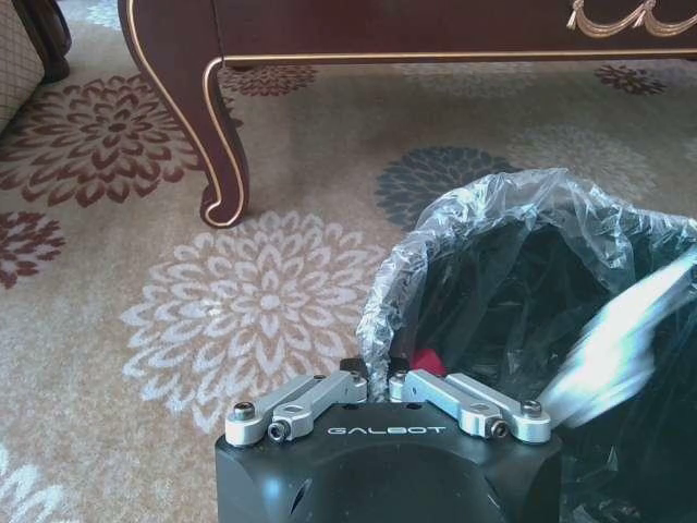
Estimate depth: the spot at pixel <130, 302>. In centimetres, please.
Roughly 70.2 cm from the viewpoint.
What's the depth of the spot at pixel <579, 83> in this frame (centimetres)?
Roughly 132.8 cm from the viewpoint.
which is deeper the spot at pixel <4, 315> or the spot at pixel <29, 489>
The spot at pixel <4, 315>.
